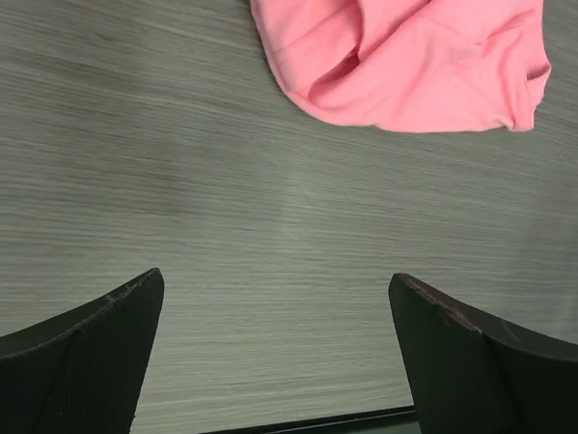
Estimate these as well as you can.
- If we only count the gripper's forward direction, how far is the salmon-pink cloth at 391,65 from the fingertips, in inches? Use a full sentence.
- Along the tool axis, the salmon-pink cloth at 391,65 sits beyond the tool tip by 5.7 in.
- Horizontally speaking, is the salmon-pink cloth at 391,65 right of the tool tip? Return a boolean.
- true
